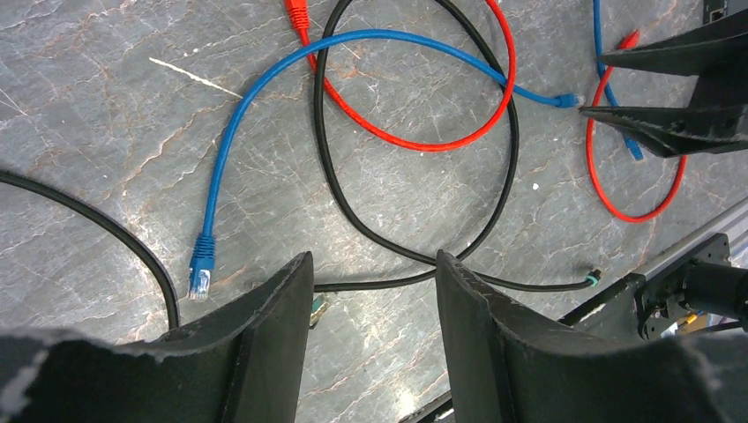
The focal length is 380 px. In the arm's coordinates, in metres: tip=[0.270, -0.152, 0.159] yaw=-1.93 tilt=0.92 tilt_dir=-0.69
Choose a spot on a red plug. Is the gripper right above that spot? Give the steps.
Red plug: at (304, 25)
Where the gripper would land: (297, 231)
Error right in the image ≈ 0.003 m
Error up in the image ≈ 0.149 m
Image right, in the arm's axes = (cos(yaw), sin(yaw)) = (cos(-1.93), sin(-1.93)) = (-0.352, -0.936)
Image up, in the arm's axes = (-sin(yaw), cos(yaw)) = (0.936, -0.352)
Move = error right × image right + error up × image up = 0.003 × (-0.352, -0.936) + 0.149 × (0.936, -0.352) = (0.138, -0.055) m
Goal = tip + move = (0.270, -0.152) + (0.138, -0.055) = (0.408, -0.207) m
Distance to move = √(0.138² + (-0.055)²) = 0.149 m
Lined up (within 0.02 m)? 0.149 ≥ 0.02, so no
